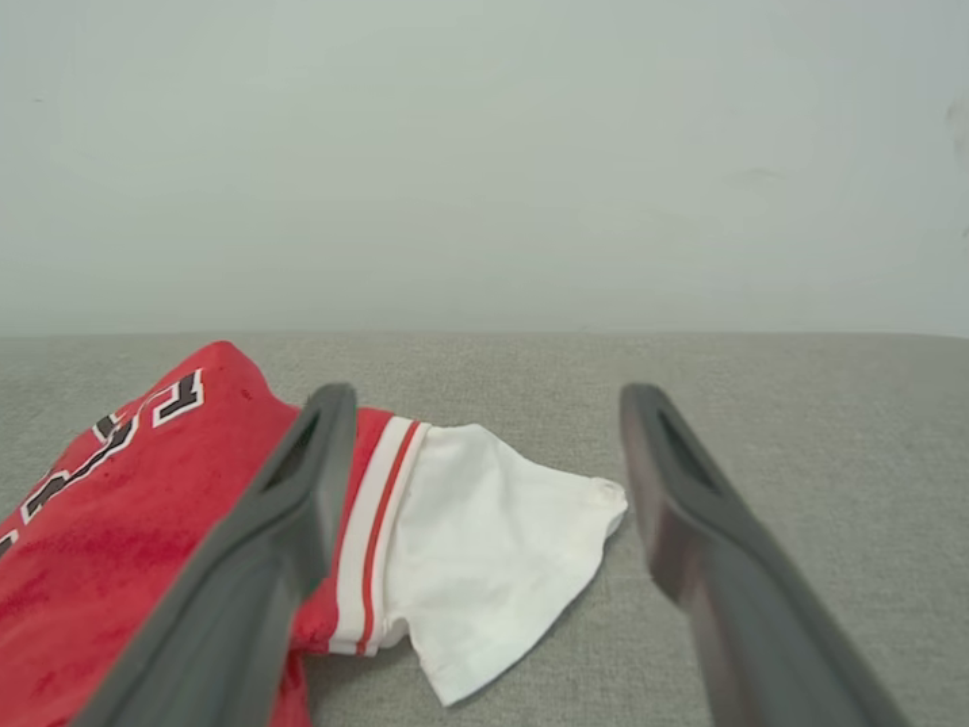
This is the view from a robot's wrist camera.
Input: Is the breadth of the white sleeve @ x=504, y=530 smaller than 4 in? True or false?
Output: true
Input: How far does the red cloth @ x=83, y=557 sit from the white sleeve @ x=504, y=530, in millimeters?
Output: I get 156 mm.
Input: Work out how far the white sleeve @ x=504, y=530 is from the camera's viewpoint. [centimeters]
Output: Roughly 28.2 cm from the viewpoint.
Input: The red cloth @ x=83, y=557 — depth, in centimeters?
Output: Maybe 20.4 cm.
